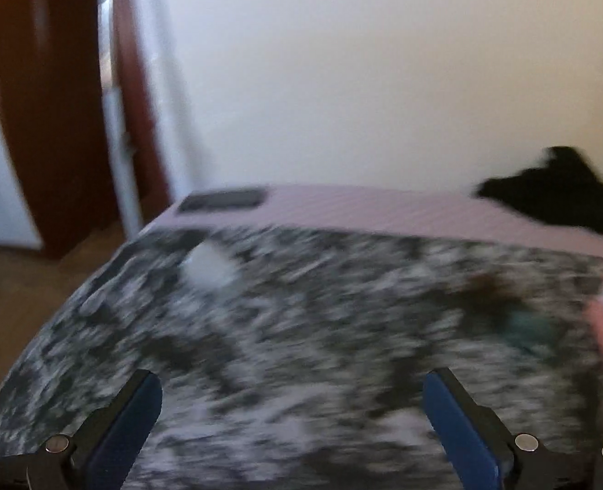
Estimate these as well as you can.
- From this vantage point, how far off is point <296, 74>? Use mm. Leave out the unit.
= 616
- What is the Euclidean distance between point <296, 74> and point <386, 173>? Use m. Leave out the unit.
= 0.311
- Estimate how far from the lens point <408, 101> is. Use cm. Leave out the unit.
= 58.3
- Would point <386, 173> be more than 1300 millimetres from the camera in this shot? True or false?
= false
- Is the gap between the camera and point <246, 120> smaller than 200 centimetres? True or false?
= true
